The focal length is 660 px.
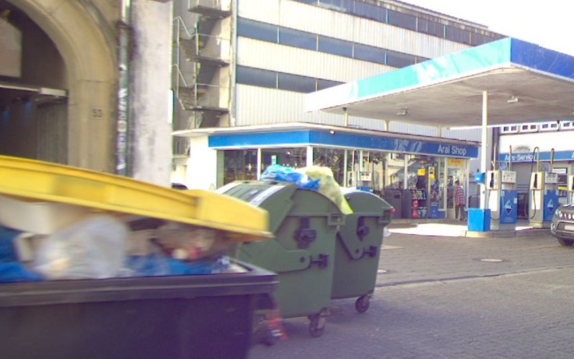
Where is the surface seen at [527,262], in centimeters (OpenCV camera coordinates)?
(449, 150, 1172)

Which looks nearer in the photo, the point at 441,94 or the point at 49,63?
the point at 49,63

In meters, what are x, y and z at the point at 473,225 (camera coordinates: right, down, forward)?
(5.27, 1.22, 17.87)

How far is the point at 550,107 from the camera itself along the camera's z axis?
2170 centimetres

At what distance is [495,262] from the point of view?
1186 centimetres

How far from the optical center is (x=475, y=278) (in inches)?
396

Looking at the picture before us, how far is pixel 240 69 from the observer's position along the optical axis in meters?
30.3

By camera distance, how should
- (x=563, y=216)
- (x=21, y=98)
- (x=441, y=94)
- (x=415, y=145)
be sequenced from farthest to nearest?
(x=415, y=145) > (x=441, y=94) > (x=563, y=216) > (x=21, y=98)

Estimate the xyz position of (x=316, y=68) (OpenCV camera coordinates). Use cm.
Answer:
(157, -522, 3237)

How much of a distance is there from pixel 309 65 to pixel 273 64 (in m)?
2.00

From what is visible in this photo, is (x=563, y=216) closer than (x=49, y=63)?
No

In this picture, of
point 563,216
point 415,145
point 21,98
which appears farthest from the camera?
point 415,145

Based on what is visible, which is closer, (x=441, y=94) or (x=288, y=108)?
(x=441, y=94)

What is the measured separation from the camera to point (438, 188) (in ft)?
86.1

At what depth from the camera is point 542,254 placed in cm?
1302

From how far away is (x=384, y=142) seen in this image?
2487 cm

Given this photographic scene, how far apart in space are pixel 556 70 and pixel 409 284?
28.2 ft

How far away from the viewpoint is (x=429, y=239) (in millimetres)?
16549

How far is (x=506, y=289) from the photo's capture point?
9.31 meters

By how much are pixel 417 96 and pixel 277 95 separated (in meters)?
11.5

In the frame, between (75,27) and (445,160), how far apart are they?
22085mm

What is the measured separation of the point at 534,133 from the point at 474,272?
98.1 ft

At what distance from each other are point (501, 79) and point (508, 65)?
1.55 m
